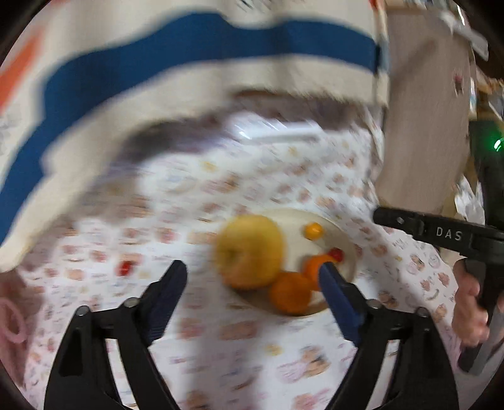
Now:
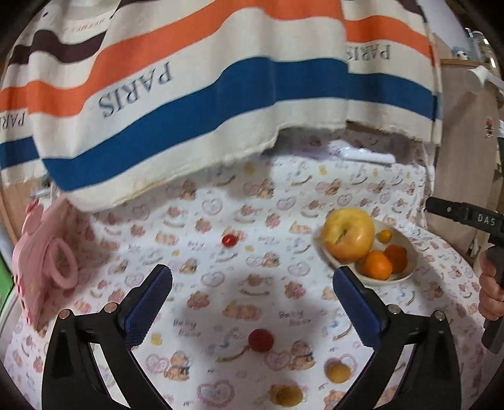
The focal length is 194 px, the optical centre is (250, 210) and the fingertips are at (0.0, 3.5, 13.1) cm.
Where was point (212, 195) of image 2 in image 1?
[91, 226]
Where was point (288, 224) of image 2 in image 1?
[185, 234]
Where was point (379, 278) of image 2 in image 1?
[292, 310]
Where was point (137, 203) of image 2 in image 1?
[38, 249]
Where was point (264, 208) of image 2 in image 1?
[146, 225]
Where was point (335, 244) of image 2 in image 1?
[223, 273]
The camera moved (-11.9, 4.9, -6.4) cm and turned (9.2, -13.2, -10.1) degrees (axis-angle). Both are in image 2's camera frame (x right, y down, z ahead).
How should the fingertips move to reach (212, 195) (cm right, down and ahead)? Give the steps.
Same point in image 1: (91, 226)
Lens distortion: too large to triangulate
Depth by eye ≈ 32.2 cm
Right of the camera ≈ -6.5 cm
Down from the camera ≈ -2.5 cm
Offset = (right, down, depth) − fingertips = (-6.5, -2.5, 32.2) − (0.0, 3.5, 13.1) = (-6.5, -6.0, 19.1) cm
Would the fingertips close on that exact spot? no
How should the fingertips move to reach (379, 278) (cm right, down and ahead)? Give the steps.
Same point in image 1: (292, 310)
Lens distortion: large, but it has little effect on this depth
Without the rotation = (292, 310) rotated by (-9.2, 13.2, 10.1) degrees = (324, 375)
Disparity in y = 375 − 278 = 97 px
Pixels from centre = 375 − 210 = 165 px
Depth = (focal length × move down − pixels from centre × move ahead) / disparity = (194 × 4.9 − 165 × (-6.4)) / 97 = (950.6 − (-1056)) / 97 = 2006.6 / 97 = 20.7 cm
Right of the camera ≈ 17.3 cm
Down from the camera ≈ 9.1 cm
Offset = (right, down, depth) − fingertips = (17.3, 9.1, 20.7) − (0.0, 3.5, 13.1) = (17.3, 5.6, 7.6) cm
Would the fingertips close on that exact spot? no
